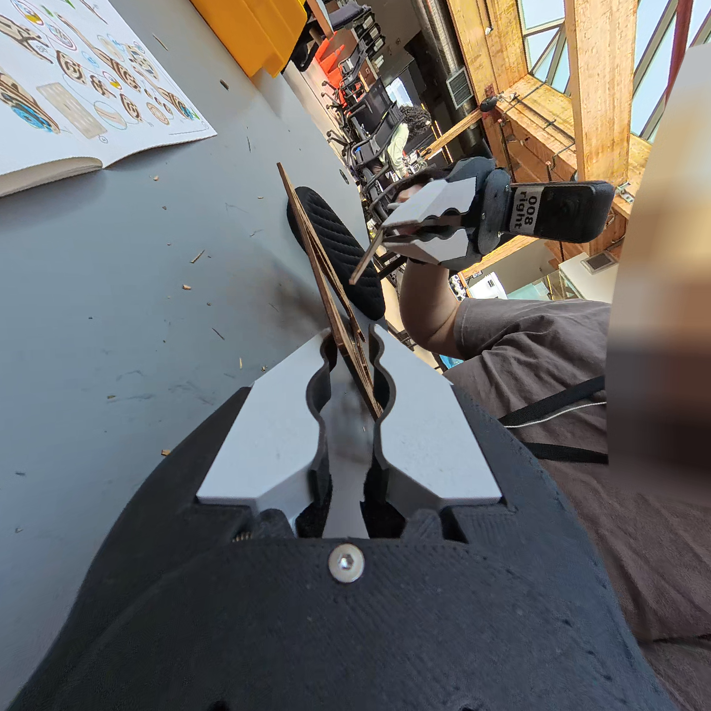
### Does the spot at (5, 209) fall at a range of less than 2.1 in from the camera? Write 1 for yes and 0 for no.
0

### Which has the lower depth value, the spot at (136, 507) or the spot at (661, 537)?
The spot at (136, 507)

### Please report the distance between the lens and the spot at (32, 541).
3.4 in

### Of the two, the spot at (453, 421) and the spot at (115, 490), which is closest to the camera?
The spot at (453, 421)

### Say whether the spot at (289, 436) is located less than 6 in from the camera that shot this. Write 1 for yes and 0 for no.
1

